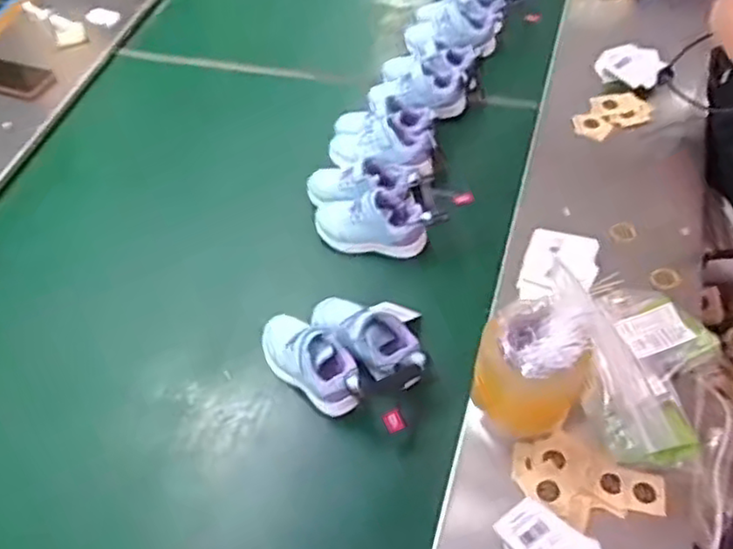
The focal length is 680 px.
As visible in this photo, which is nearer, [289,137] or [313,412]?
[313,412]

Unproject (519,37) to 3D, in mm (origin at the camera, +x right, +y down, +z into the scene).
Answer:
(246, -382, 1211)

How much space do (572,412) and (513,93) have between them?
0.597 metres

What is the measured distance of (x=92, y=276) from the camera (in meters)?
1.125

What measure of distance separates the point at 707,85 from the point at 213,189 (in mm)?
820

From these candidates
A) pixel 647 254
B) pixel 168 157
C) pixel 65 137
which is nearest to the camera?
pixel 647 254

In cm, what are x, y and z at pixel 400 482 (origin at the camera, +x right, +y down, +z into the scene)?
(3.7, 23.4, 74.2)

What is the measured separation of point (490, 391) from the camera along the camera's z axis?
75.1cm

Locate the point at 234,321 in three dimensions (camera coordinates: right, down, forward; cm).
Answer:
(-24.9, 9.3, 125.7)

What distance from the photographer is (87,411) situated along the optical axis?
104.6cm

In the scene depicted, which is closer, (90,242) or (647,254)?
(647,254)

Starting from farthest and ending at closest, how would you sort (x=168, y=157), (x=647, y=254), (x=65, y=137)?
(x=168, y=157), (x=65, y=137), (x=647, y=254)

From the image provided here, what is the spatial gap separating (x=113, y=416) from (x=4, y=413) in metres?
0.184

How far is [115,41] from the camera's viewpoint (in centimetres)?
124.1

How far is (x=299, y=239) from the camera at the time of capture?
1.314 m

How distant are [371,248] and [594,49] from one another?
2.284ft

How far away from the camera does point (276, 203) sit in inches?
51.22

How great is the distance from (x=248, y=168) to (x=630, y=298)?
0.735 metres

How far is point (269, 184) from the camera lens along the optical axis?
129.6cm

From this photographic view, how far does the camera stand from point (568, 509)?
2.246 ft

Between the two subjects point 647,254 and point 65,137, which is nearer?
point 647,254

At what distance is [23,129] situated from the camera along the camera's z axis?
1096 mm

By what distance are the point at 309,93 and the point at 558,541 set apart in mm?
910
